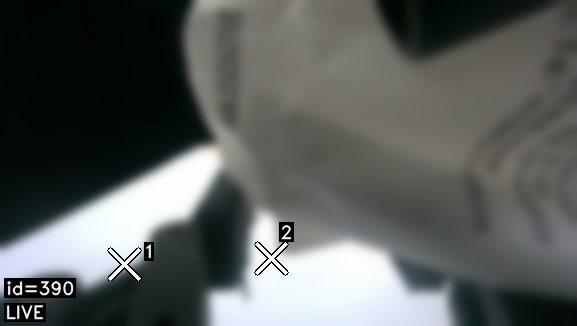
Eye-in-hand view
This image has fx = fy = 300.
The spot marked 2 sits 28cm from the camera.
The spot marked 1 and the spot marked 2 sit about 14cm from each other.
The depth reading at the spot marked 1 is 28cm.
